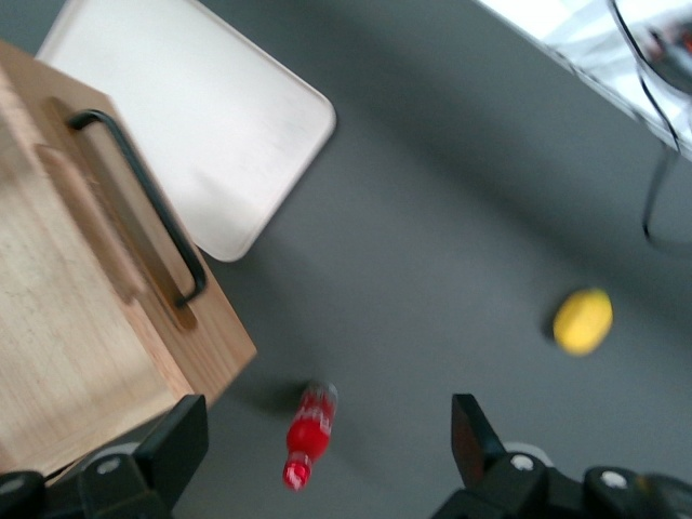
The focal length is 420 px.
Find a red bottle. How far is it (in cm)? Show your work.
Pixel: (308, 435)
Edge pixels: (290, 428), (327, 443)
Span in the image = √((327 - 290)² + (443 - 428)²) = 40 px
Physical span ≈ 4.8 cm
Depth = focal length · physical span / span in the image = 420 · 4.8 / 40 = 50.4 cm
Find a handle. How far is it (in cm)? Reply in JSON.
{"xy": [78, 121], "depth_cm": 30.6}
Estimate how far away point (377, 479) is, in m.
0.628
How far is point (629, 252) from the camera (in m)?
0.568
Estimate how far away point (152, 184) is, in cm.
31.0
